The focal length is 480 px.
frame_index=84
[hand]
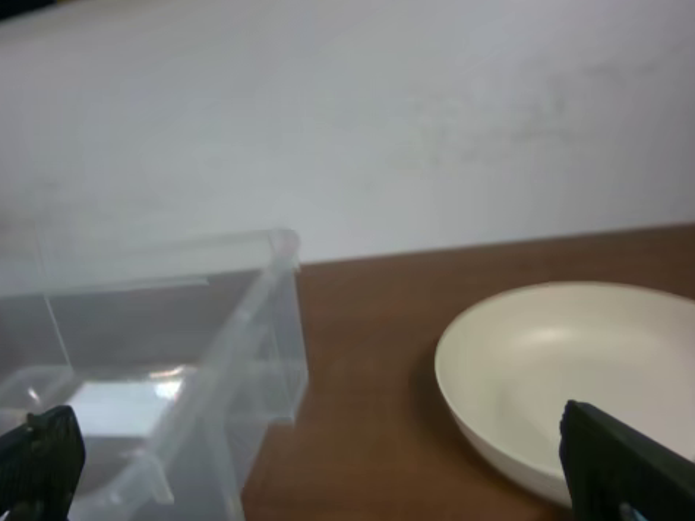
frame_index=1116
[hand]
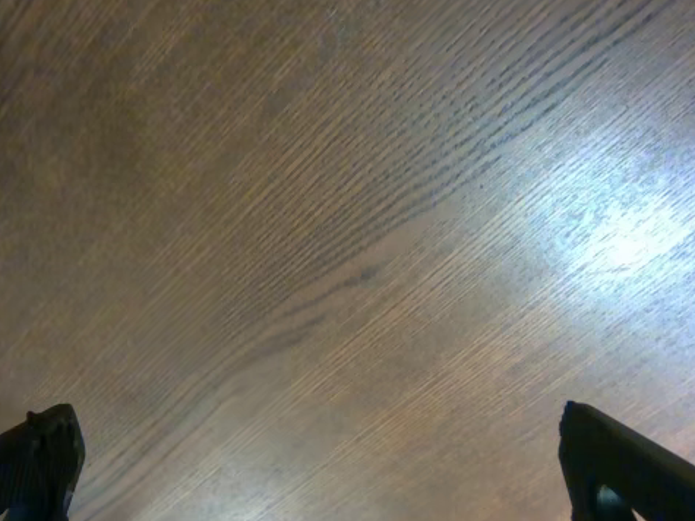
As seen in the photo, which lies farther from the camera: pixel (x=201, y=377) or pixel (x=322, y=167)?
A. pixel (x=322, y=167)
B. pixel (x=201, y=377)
B
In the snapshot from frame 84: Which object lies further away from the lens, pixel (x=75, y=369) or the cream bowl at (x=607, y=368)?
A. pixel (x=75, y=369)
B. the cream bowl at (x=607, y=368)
A
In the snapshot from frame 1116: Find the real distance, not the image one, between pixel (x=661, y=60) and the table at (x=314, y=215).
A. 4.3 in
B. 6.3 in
B
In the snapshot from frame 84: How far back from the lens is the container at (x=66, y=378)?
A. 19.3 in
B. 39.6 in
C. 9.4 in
A
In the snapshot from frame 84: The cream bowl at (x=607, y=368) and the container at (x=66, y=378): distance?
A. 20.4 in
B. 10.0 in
A
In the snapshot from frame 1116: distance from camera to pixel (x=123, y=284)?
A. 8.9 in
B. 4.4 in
A
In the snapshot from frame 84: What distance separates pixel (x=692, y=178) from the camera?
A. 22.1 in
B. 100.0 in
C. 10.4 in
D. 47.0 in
A
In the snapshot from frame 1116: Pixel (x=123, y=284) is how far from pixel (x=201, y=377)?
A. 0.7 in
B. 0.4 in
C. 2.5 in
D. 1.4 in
C
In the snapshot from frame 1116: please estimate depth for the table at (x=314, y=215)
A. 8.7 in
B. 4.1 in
A
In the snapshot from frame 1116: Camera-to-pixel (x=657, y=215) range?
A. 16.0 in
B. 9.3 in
B
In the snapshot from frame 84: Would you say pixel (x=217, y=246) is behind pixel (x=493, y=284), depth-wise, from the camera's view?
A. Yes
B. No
B
